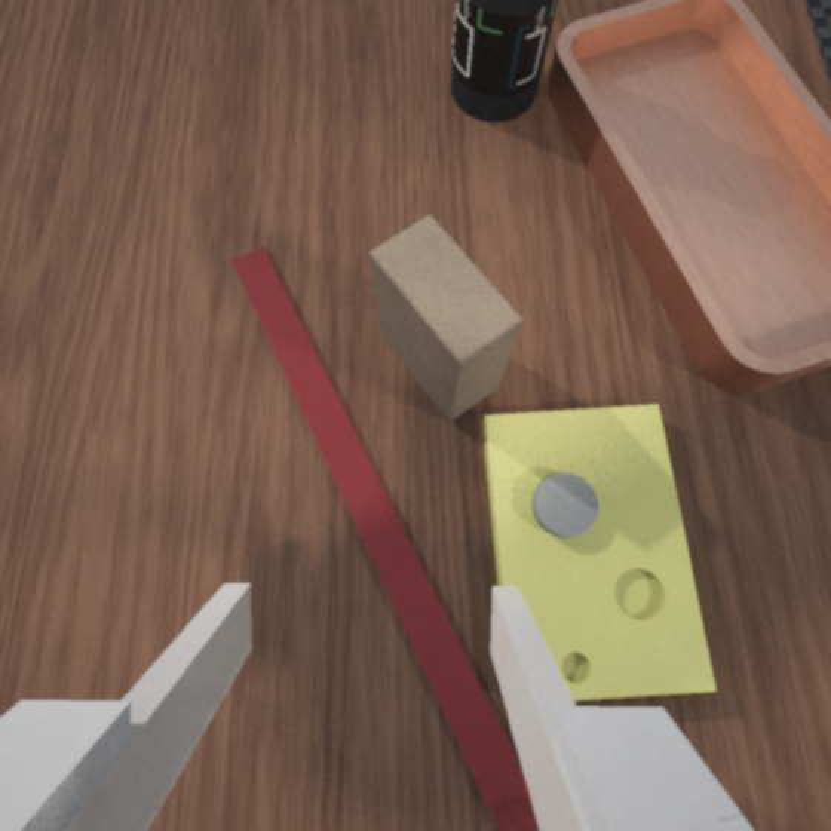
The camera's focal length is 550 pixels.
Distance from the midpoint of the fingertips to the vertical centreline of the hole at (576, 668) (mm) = 70
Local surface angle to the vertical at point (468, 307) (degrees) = 90
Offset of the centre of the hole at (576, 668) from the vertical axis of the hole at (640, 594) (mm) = 35
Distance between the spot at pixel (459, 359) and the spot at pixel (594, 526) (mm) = 88
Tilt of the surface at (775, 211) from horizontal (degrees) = 0
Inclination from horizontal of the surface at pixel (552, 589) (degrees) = 0
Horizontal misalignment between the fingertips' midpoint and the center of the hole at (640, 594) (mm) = 93
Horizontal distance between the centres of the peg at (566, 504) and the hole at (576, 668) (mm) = 56
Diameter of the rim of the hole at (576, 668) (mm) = 10
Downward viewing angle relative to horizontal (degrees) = 73
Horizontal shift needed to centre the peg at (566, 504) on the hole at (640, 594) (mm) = 41
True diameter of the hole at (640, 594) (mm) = 18
